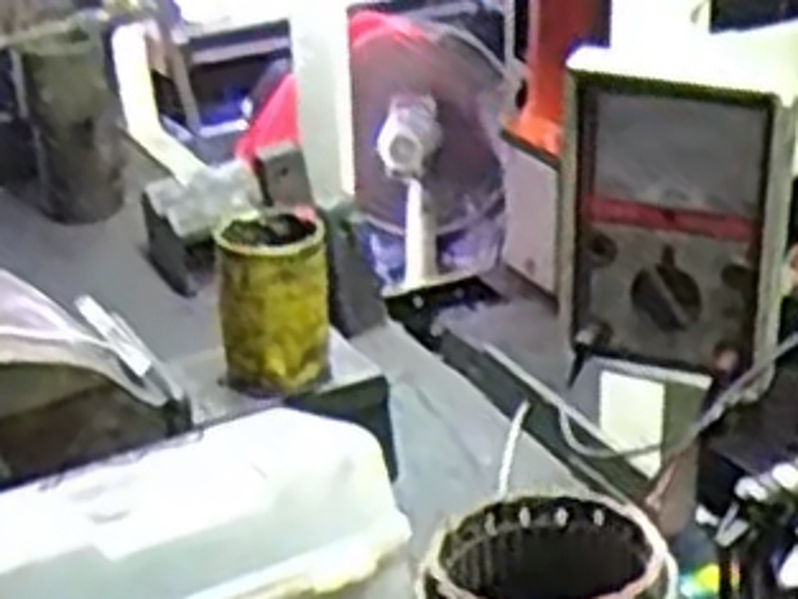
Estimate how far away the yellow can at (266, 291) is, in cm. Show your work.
Opposite edges: (270, 208), (277, 396)
Real span ≈ 13.4 cm
Span in the image = √((277 − 270)² + (396 − 208)²) = 188 px
Focal length ≈ 1630 px
Depth = focal length × real span ÷ span in the image = 1630 × 13.4 ÷ 188 = 116.2 cm
